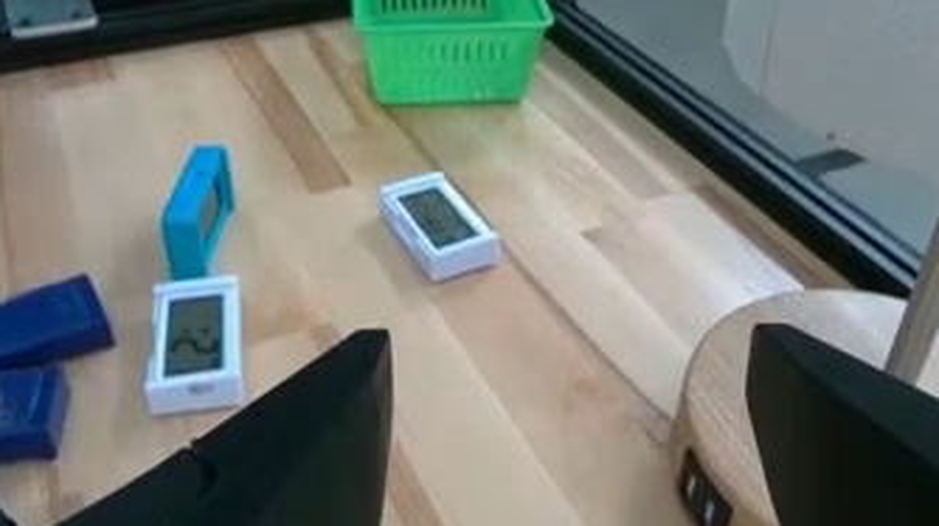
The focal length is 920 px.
Q: Swiping the blue charger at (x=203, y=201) toward the gripper: left or right, from the camera's view?
A: right
Q: In a top-to-bottom list of what's in the photo, would the dark display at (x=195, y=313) be placed after the blue charger?
A: yes
Q: Is the blue charger closest to the left or right edge of the photo?
A: left
